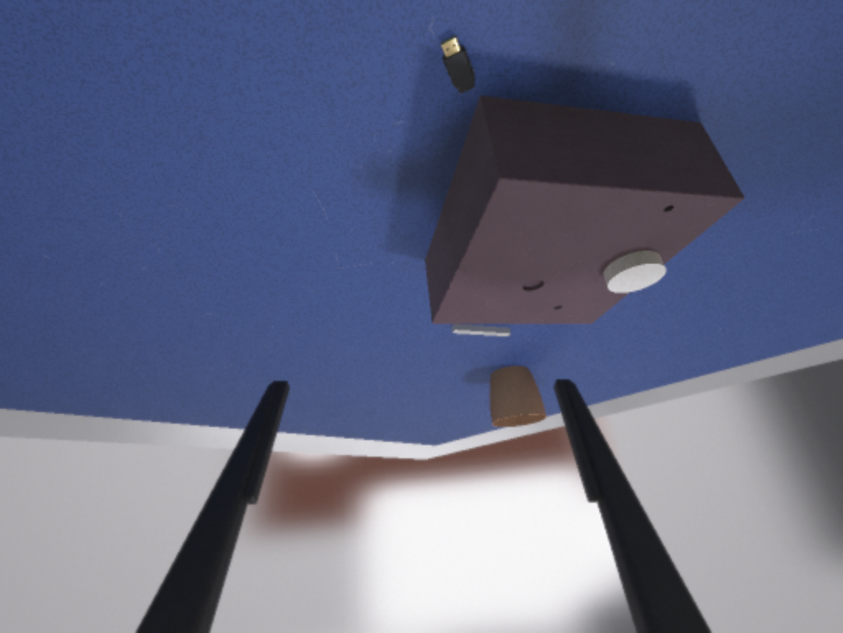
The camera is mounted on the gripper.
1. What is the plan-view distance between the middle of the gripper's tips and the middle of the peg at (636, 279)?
19.6 cm.
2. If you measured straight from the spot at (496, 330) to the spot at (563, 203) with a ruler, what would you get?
29.5 cm.
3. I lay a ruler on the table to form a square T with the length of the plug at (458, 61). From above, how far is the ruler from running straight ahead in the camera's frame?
65°.
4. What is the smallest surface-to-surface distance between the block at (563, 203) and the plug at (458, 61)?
0.9 cm.
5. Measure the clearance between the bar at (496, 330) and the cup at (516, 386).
13.5 cm.
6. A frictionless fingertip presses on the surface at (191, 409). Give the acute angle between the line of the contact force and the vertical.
0°.
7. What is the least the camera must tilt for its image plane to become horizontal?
63°.
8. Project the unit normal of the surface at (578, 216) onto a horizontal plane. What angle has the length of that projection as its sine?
0°.
